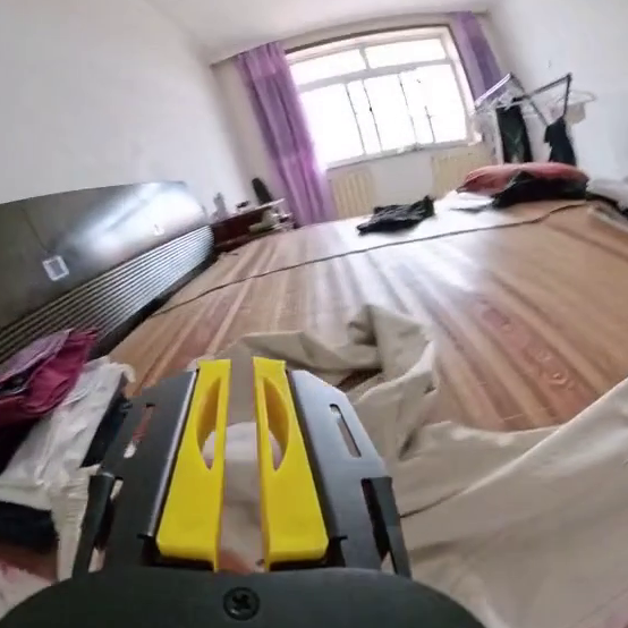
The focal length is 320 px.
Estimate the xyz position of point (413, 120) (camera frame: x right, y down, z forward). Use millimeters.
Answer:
(1688, -3049, 4637)

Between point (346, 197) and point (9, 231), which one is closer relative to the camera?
point (9, 231)

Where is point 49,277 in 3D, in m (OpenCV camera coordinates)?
(-1.050, -0.191, 1.007)

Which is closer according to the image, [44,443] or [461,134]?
[44,443]

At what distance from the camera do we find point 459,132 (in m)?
4.577

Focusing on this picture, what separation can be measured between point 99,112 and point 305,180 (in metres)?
3.651

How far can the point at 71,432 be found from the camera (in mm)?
414

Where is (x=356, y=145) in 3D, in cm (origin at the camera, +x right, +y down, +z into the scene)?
(76.9, -267.5, 487.1)

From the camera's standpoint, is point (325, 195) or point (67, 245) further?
point (325, 195)

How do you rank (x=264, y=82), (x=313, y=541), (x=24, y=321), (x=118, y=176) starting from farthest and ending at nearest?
(x=264, y=82) → (x=118, y=176) → (x=24, y=321) → (x=313, y=541)

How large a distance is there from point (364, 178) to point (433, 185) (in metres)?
1.100

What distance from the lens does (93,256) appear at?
1.292 meters

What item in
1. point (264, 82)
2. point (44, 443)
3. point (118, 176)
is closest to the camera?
point (44, 443)

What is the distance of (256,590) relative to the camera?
0.137ft

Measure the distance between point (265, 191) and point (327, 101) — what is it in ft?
5.849

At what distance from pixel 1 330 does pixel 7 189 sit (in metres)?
0.685

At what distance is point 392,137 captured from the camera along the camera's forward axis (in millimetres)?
4771

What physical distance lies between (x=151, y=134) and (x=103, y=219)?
130.6 cm

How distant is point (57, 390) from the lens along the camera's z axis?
42.7 centimetres

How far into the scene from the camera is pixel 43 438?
1.184 feet

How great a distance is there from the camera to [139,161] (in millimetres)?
2023

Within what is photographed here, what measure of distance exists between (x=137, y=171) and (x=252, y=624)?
8.307 feet

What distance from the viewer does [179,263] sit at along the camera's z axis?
2075mm
